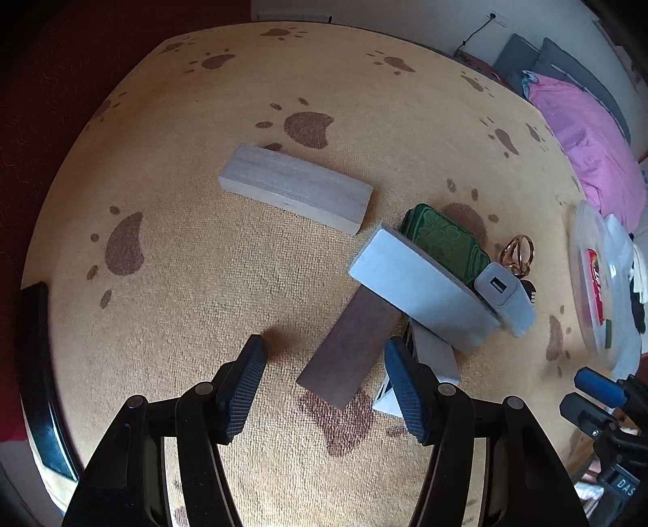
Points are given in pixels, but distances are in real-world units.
The Euclidean distance from the spot at pixel (352, 95) to the spot at pixel (500, 228) measures 0.18 metres.
The spot at pixel (254, 172) lies at roughly 0.13 metres from the camera.
Between the spot at pixel (264, 125) and the spot at pixel (113, 218), the one that lies farther from the camera is the spot at pixel (264, 125).
